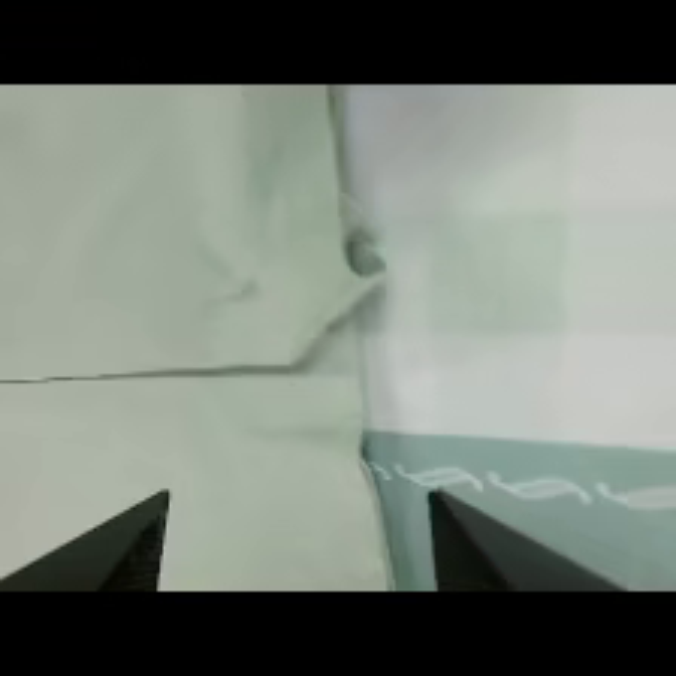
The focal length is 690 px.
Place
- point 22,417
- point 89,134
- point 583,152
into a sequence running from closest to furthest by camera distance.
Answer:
1. point 583,152
2. point 89,134
3. point 22,417

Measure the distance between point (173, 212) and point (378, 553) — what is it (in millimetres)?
172

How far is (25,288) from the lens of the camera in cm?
33.0

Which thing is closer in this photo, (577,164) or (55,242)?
(577,164)

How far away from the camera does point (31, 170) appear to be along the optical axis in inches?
11.48

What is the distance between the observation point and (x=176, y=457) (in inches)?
13.48

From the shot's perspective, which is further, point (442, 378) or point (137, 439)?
point (137, 439)

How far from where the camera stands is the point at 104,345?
328 millimetres

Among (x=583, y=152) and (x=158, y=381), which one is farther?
(x=158, y=381)

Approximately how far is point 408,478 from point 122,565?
0.152m

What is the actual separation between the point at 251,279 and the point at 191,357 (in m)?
0.056

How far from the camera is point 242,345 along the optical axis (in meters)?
0.288

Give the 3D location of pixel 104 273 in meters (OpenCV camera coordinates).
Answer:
(-0.083, -0.045, 0.304)

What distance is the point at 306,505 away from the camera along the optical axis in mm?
318

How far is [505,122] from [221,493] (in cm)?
21.5

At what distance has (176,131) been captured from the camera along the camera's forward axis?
0.822 ft

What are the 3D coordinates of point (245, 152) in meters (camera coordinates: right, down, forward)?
(-0.017, -0.078, 0.242)

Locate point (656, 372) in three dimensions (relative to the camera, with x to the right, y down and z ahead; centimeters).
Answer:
(11.2, -0.1, 21.4)

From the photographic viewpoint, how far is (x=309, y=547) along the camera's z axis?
12.97 inches

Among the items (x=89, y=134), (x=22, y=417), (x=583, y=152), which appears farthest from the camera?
(x=22, y=417)

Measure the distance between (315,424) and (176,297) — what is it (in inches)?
3.12

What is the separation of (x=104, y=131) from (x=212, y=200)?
0.168ft

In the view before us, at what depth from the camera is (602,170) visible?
0.635 ft
